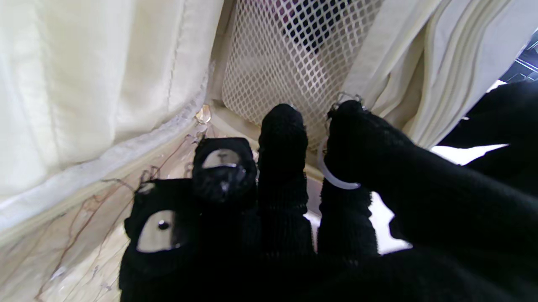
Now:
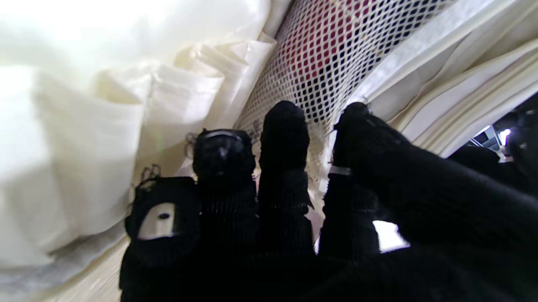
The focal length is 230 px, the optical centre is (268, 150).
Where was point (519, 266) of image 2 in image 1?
on the gripper
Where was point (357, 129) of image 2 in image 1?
on the gripper
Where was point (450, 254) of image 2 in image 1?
on the gripper
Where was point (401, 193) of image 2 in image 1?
on the gripper
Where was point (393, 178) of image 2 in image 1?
on the gripper
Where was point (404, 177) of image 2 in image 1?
on the gripper
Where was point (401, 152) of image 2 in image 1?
on the gripper
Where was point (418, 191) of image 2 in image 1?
on the gripper
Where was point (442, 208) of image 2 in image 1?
on the gripper
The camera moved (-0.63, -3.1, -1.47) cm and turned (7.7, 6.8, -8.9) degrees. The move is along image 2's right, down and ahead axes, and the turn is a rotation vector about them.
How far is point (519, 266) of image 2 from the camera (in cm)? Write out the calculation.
Match in image 1: it moves with the camera, so can't triangulate
Depth ≈ 4.3 cm
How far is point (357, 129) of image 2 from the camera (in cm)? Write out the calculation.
Match in image 1: it moves with the camera, so can't triangulate
Depth ≈ 8.4 cm
